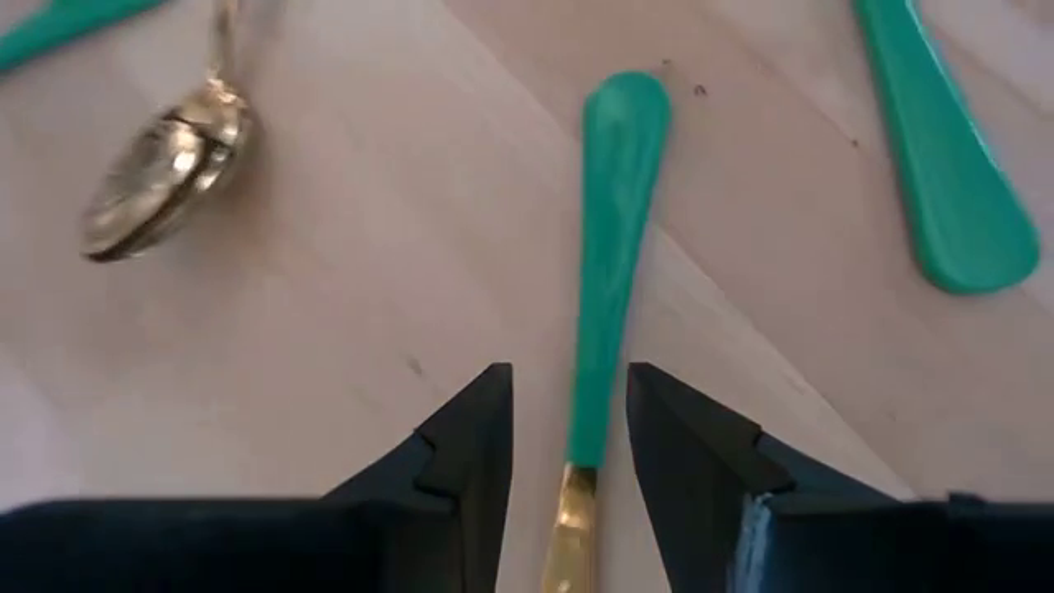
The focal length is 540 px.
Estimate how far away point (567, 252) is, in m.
0.143
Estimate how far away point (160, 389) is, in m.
0.169
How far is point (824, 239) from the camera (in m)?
0.128
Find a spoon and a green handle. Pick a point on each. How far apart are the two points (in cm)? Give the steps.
Spoon: pixel (181, 158), depth ≈ 15.6 cm
Green handle: pixel (975, 238), depth ≈ 11.7 cm
Difference across the image ≈ 20.2 cm
Depth difference = 15.6 - 11.7 = 3.9 cm
Distance = √(difference across the image² + depth difference²) = √(20.2² + 3.9²) = 20.6 cm
